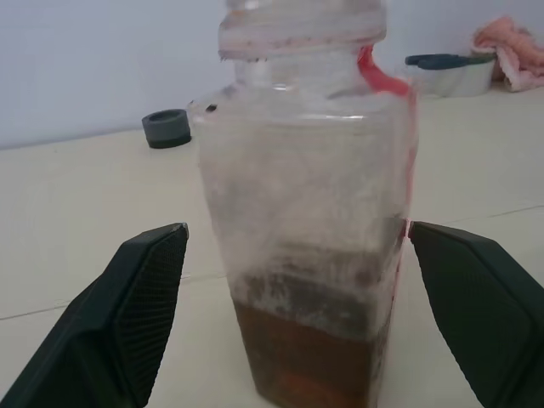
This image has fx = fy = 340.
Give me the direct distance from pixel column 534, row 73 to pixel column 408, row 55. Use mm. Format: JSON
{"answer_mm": 179}
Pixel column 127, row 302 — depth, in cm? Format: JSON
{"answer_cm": 6.2}
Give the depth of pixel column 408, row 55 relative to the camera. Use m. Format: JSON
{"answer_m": 0.517}
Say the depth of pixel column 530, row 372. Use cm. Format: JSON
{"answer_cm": 5.8}
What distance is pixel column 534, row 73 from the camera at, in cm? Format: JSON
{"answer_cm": 48.1}
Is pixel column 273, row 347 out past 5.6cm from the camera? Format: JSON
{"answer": true}
